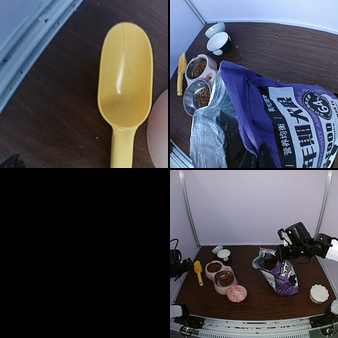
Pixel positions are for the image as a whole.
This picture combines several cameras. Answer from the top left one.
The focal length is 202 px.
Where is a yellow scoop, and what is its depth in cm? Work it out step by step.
Position in the image: (125, 77)
Edges: (99, 111), (148, 113)
Apparent span = sqrt((148 - 99)^2 + (113 - 111)^2) = 49 px
True span: about 5.1 cm
Depth = focal length * true span / apparent span = 202 * 5.1 / 49 = 21.0 cm
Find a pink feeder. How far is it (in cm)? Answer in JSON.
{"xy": [165, 137], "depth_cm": 21.9}
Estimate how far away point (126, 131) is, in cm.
20.2
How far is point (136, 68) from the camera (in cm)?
22.0
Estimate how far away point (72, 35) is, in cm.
27.0
